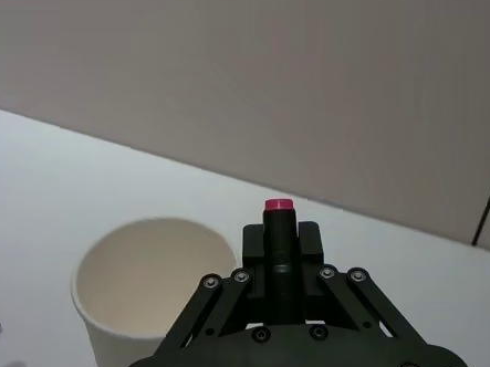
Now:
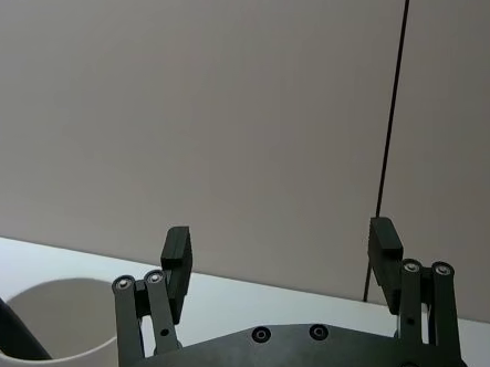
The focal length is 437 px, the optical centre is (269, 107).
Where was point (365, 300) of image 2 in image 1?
[474, 243]
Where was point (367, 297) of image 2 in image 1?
[478, 240]
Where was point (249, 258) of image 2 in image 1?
[343, 183]
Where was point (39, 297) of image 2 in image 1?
[118, 235]
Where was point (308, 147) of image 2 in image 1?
[432, 65]
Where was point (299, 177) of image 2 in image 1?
[415, 100]
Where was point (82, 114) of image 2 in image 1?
[161, 9]
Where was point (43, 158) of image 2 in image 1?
[121, 57]
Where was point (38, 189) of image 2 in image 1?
[117, 89]
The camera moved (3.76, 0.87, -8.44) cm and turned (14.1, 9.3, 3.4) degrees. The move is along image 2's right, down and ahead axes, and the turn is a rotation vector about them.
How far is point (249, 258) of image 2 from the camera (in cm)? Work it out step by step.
In image 1: (343, 183)
Lens distortion: small
With the camera's turn undone = (343, 183) rotated by (-14.1, -9.3, -3.4) degrees = (282, 296)
Disparity in y = 296 - 258 = 38 px
Pixels from centre = 296 - 107 = 189 px
Depth = (focal length × move down - pixels from centre × move ahead) / disparity = (437 × 0.87 - 189 × (-8.44)) / 38 = (380.19 - (-1595.16)) / 38 = 1975.35 / 38 = 52.0 cm
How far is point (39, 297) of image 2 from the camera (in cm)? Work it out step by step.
In image 1: (118, 235)
Lens distortion: small
With the camera's turn undone = (118, 235) rotated by (-14.1, -9.3, -3.4) degrees = (21, 394)
Disparity in y = 394 - 297 = 97 px
Pixels from centre = 394 - 107 = 287 px
Depth = (focal length × move down - pixels from centre × move ahead) / disparity = (437 × 0.87 - 287 × (-8.44)) / 97 = (380.19 - (-2422.28)) / 97 = 2802.47 / 97 = 28.9 cm
